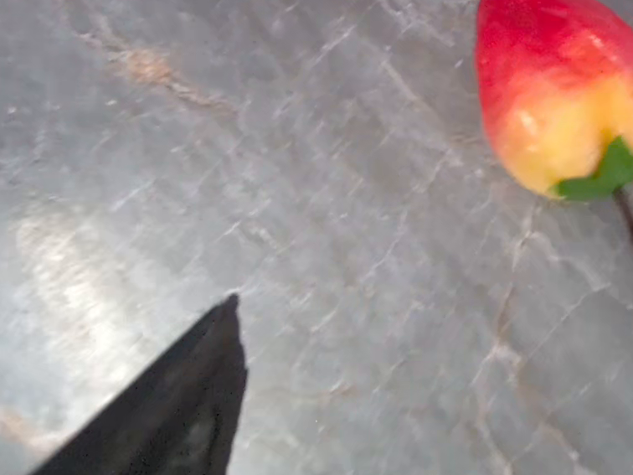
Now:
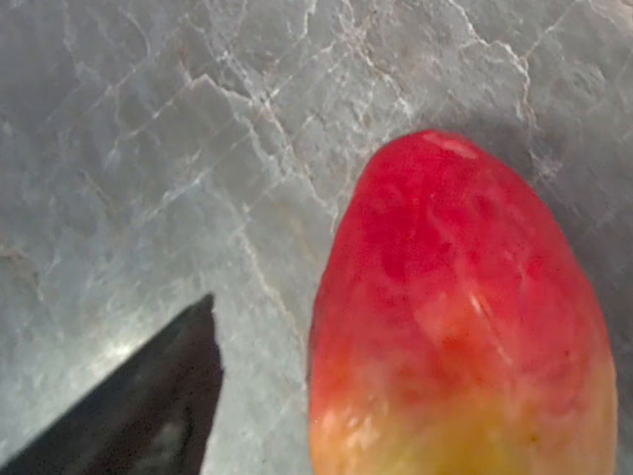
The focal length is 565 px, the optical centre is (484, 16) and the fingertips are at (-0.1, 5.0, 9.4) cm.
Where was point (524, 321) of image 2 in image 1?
[620, 44]
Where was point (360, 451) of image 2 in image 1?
[538, 121]
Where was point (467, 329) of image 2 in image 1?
[589, 51]
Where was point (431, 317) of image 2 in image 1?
[566, 49]
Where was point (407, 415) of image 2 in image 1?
[565, 96]
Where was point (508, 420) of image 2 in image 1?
[621, 88]
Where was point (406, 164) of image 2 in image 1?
out of view
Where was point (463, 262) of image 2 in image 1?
[576, 23]
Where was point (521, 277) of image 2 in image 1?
[611, 26]
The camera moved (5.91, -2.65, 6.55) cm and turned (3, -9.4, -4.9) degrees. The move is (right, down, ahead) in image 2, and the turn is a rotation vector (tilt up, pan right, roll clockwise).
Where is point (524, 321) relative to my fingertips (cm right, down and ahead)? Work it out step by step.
Match in image 1: (620, 44)
Lens distortion: small
Corrected for the turn = (620, 44) rotated by (-3, 9.4, 4.9) degrees = (719, 93)
Shift in y = 93 - 321 = -228 px
Pixels from centre = 93 - 16 = 77 px
Depth = (focal length * move down - pixels from centre * move ahead) / shift = (565 * (-2.65) - 77 * 6.55) / (-228) = (-1497.25 - 504.35) / (-228) = -2001.6 / (-228) = 8.8 cm
Right of the camera ~ 0.6 cm
Down from the camera ~ 4.4 cm
From the fingertips = (right, down, depth) - fingertips = (0.6, 4.4, 8.8) - (-0.1, 5.0, 9.4) = (0.7, -0.6, -0.6) cm
Is that point where the fingertips would close? yes
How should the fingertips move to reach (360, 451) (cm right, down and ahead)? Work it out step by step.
Match in image 1: (538, 121)
Lens distortion: small
Corrected for the turn = (538, 121) rotated by (-3, 9.4, 4.9) degrees = (624, 164)
Shift in y = 164 - 451 = -287 px
Pixels from centre = 164 - 16 = 148 px
Depth = (focal length * move down - pixels from centre * move ahead) / shift = (565 * (-2.65) - 148 * 6.55) / (-287) = (-1497.25 - 969.4) / (-287) = -2466.65 / (-287) = 8.6 cm
Right of the camera ~ -1.9 cm
Down from the camera ~ 6.2 cm
From the fingertips = (right, down, depth) - fingertips = (-1.9, 6.2, 8.6) - (-0.1, 5.0, 9.4) = (-1.8, 1.2, -0.8) cm
Is that point where the fingertips would close? yes
